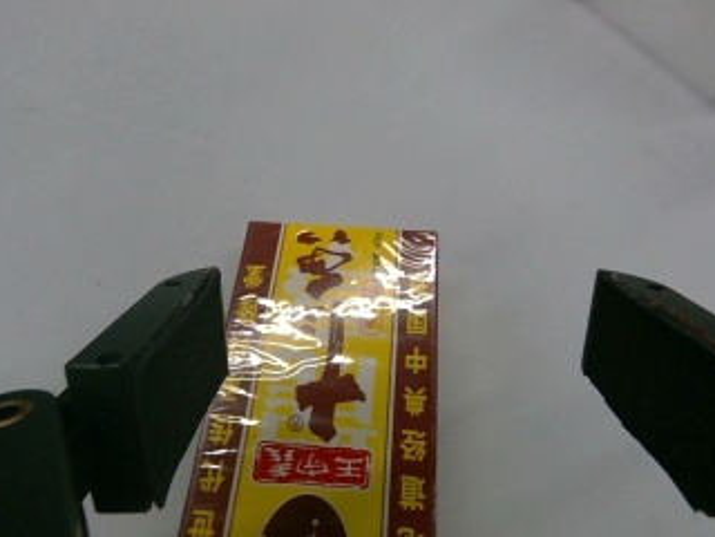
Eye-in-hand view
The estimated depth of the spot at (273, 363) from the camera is 12.5 centimeters.
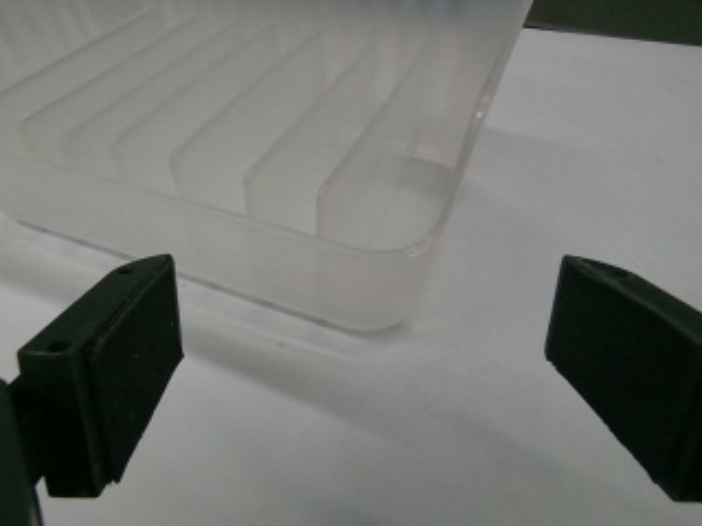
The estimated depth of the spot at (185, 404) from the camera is 16.2 centimeters.
